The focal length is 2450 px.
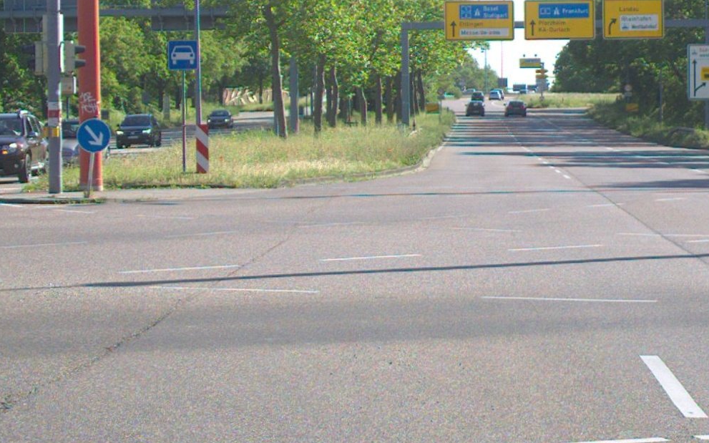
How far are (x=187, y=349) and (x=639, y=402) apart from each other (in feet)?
12.7

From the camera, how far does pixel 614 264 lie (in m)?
24.9

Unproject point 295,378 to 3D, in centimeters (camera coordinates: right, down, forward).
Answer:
(-34, 90, 1432)

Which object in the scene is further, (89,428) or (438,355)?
(438,355)

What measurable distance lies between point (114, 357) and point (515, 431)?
4.06m

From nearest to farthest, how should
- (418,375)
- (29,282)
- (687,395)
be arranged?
(687,395) < (418,375) < (29,282)

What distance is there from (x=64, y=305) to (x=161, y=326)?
2091 millimetres

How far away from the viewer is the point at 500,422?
12.5m

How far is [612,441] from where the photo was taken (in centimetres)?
1180

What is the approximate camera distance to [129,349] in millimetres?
16110

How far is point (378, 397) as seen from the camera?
44.2 feet

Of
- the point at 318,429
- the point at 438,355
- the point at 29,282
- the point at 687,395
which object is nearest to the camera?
the point at 318,429

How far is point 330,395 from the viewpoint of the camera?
1355 cm

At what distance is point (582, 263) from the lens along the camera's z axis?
25.0 metres

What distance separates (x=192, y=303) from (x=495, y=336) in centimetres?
352

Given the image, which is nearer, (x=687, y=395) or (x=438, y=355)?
(x=687, y=395)

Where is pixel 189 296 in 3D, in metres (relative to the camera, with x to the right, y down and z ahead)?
(-1.38, 0.62, 20.57)

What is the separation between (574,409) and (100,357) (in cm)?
385

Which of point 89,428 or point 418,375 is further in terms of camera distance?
point 418,375

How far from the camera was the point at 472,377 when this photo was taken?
14.4 metres

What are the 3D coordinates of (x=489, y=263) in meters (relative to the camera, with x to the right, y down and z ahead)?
(1.39, 0.43, 25.39)

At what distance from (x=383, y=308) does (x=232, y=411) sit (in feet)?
20.9

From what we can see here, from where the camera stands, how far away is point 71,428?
1222 cm
